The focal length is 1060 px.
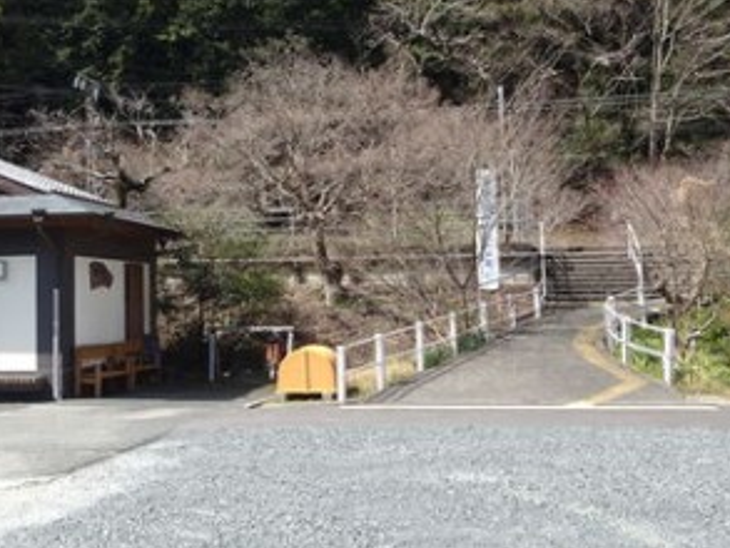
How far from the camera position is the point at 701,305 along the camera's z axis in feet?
55.6

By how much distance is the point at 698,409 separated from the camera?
11.4 metres

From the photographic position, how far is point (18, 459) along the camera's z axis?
872 centimetres

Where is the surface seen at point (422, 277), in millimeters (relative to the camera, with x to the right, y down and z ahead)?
(1057, 59, 20687)

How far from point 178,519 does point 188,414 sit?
19.5 feet

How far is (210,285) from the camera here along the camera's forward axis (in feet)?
66.9

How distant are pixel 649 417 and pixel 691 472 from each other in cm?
304

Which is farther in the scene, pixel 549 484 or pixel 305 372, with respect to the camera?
pixel 305 372

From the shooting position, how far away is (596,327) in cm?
2017

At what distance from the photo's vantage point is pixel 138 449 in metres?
9.30

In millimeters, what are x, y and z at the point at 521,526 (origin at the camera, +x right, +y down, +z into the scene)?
(849, 1397, 6131)

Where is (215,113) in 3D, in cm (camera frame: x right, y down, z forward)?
(-408, -439, 2843)

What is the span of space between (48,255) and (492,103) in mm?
18079

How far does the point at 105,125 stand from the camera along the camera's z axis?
2758 centimetres

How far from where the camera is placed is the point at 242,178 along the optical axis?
23166mm

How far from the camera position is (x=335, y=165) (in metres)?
21.5

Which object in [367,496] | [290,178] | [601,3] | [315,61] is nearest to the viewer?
[367,496]

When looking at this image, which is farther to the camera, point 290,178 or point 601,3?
point 601,3

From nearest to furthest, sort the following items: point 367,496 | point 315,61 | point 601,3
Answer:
point 367,496 < point 315,61 < point 601,3

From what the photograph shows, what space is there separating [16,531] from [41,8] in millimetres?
31792

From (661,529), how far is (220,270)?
15.1 metres

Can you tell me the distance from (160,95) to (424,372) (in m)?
23.3

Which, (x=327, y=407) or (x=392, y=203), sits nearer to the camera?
(x=327, y=407)
